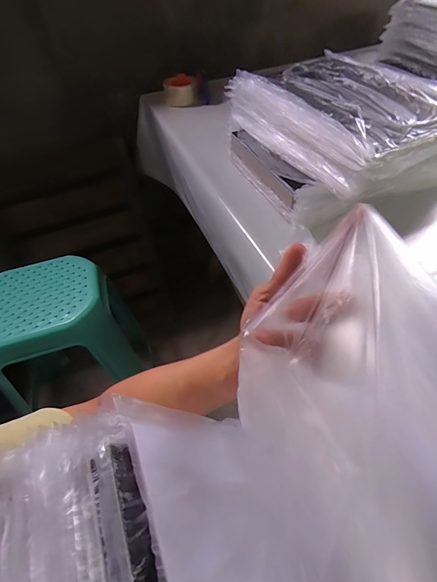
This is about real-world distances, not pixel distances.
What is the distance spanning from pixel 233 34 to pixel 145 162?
54.5 cm

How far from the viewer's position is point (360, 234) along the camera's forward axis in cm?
19.2

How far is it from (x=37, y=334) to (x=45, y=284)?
0.150 meters

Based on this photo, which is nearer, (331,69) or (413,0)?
(331,69)

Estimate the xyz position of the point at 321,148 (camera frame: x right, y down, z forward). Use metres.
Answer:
(0.170, -0.235, 0.549)

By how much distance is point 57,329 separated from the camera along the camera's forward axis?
2.512 feet

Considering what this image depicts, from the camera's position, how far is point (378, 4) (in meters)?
1.204

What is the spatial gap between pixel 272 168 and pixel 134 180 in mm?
730

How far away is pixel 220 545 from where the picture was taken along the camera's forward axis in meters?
0.221

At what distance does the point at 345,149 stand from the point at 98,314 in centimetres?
61.6

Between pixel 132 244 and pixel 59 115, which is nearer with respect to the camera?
pixel 59 115

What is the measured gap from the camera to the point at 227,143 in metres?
0.722

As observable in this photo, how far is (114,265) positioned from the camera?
4.419 feet

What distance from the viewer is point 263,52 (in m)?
1.237

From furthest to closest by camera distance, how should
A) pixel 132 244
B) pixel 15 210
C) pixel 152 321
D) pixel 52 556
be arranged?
1. pixel 152 321
2. pixel 132 244
3. pixel 15 210
4. pixel 52 556

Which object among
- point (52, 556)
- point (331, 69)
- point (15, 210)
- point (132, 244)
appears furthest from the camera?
point (132, 244)

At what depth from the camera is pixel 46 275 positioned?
87.2 centimetres

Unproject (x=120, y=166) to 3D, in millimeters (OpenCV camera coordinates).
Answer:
(-339, -432, 1157)

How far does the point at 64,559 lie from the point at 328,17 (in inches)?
62.85

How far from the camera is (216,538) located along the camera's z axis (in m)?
0.222

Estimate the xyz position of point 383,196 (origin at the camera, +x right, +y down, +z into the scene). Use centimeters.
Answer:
(29.9, -17.1, 60.4)

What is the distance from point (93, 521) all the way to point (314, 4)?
1523mm

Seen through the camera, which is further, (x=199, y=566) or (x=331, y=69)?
(x=331, y=69)
